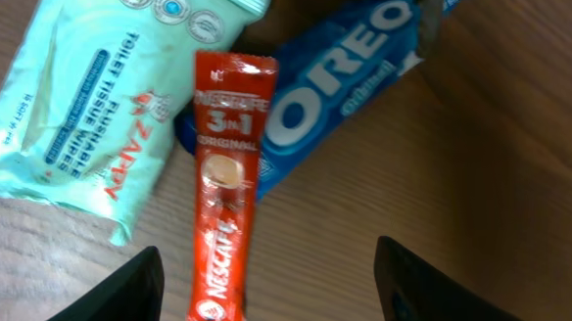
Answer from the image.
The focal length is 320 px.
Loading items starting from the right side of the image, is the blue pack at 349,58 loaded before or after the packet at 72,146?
before

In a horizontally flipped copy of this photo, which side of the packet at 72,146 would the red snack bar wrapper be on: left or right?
left

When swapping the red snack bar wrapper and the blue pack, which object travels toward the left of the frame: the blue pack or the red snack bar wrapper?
the blue pack

